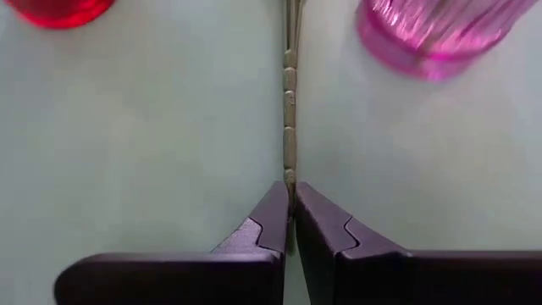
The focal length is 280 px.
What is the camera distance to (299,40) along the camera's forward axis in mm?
139

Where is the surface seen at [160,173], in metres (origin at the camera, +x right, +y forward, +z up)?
(-0.047, 0.119, -0.010)

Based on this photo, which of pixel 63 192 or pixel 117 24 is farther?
pixel 117 24

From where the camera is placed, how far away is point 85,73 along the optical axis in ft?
0.443

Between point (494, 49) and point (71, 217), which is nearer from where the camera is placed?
point (71, 217)

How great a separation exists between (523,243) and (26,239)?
200 mm

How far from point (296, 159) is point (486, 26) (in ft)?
0.273

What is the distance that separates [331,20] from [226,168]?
0.094m

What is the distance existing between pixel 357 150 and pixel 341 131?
11mm

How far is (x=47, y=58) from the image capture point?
13.8 centimetres

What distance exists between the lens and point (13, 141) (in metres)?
0.124

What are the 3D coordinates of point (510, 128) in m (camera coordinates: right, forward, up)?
(0.109, 0.123, 0.010)

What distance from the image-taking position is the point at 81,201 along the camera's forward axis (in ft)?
0.379

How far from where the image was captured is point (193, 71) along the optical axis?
0.441 ft

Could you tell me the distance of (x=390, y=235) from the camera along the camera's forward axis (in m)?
0.110

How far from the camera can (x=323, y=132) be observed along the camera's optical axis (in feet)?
0.406

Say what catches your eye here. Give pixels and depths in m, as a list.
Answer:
- thin stem (289, 101): 0.127 m
